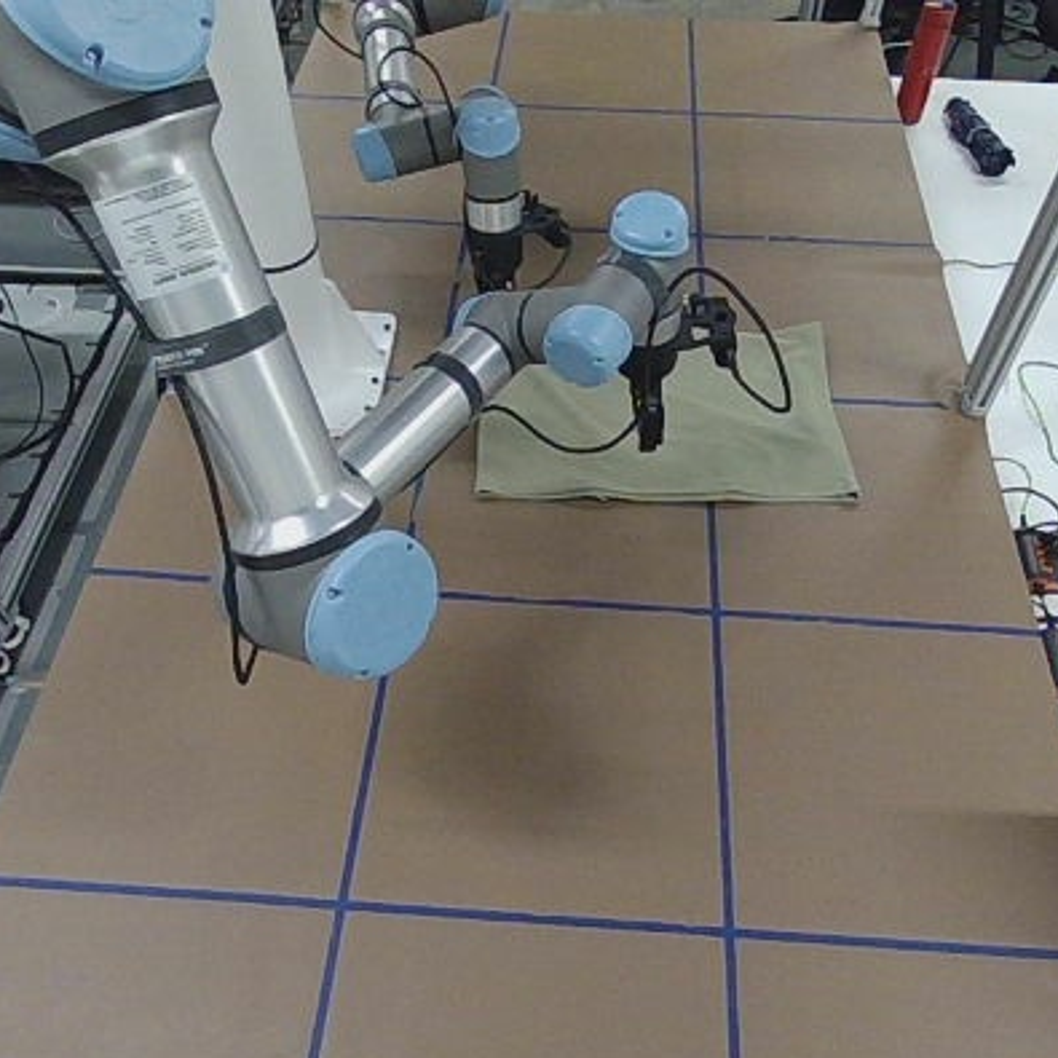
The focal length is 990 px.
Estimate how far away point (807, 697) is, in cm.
116.2
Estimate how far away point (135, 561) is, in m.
1.27
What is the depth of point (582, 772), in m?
1.11
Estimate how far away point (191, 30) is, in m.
0.57
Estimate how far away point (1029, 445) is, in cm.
155.4
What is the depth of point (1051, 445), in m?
1.55
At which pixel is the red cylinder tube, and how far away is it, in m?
(928, 49), 1.985 m
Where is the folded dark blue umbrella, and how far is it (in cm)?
(965, 124), 203.5 cm
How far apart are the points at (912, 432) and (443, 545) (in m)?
0.69
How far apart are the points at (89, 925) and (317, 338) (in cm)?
81.2
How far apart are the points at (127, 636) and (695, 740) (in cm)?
69.7
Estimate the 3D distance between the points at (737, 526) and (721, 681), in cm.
24.8
